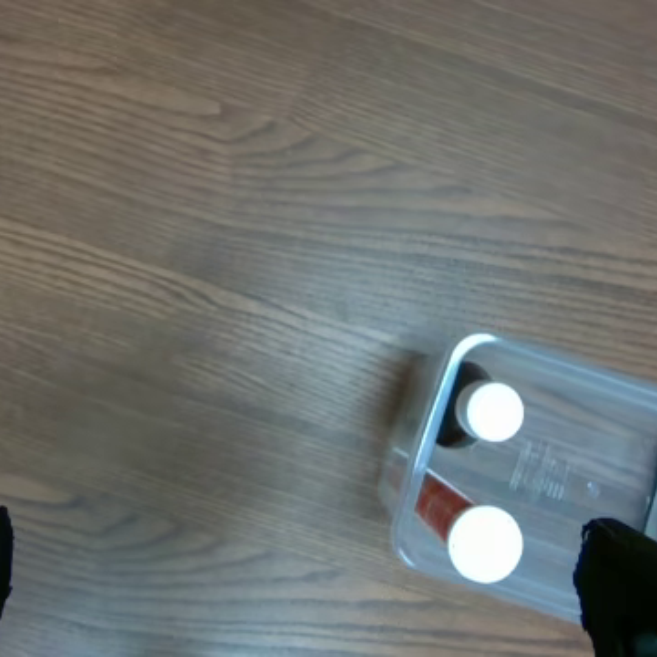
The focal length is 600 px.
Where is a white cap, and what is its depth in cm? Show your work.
Pixel: (486, 544)
Edge pixels: (485, 506), (485, 583)
Size in pixels = 583 - 506 = 77 px
Actual size ~ 3.4 cm
Depth = focal length * actual size / size in pixels = 600 * 3.4 / 77 = 26.5 cm
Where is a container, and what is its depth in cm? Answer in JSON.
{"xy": [568, 453], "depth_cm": 41.7}
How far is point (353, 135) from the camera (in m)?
0.416
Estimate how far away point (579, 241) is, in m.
0.424
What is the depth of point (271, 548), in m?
0.399
